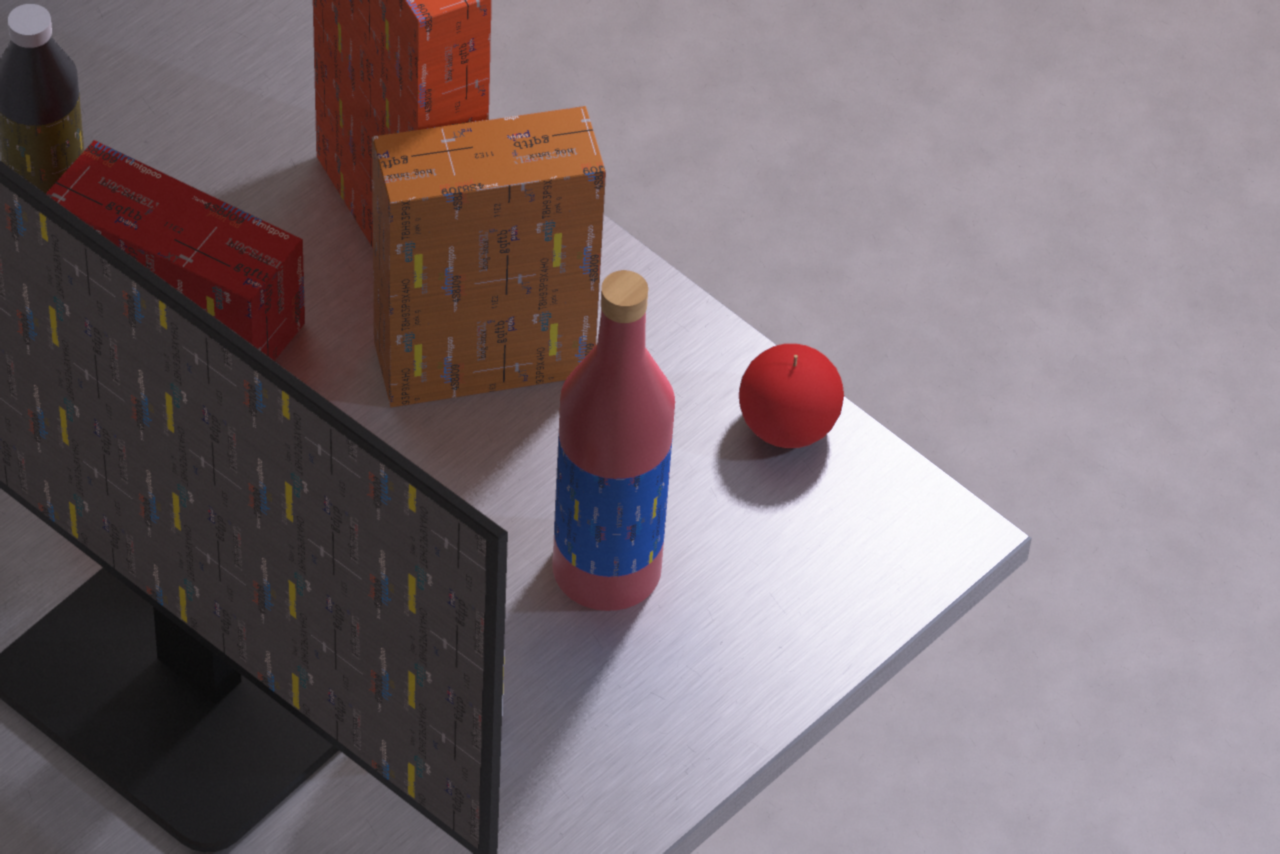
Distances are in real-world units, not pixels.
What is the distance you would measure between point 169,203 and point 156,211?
1.2cm

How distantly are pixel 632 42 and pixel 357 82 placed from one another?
1301 millimetres

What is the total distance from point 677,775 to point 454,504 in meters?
0.476

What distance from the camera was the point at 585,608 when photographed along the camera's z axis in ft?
9.609

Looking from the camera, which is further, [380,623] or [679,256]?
[679,256]

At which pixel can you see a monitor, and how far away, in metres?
(231, 559), 2.675 metres

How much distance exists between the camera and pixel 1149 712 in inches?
150.02

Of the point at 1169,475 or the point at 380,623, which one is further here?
the point at 1169,475

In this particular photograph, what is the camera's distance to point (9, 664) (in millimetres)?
2867

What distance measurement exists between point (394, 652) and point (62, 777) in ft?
1.117

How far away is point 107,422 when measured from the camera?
2678 millimetres

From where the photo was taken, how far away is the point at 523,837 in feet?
9.226

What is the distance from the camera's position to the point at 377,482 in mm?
2476

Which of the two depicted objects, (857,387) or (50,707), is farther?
(857,387)

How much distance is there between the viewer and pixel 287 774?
9.260 ft

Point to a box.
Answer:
(486, 254)

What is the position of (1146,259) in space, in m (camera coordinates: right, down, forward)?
(0.493, -0.163, 4.140)

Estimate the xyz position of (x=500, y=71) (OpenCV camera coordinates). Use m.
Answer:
(-0.140, -0.356, 4.255)

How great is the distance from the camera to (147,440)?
8.707 ft
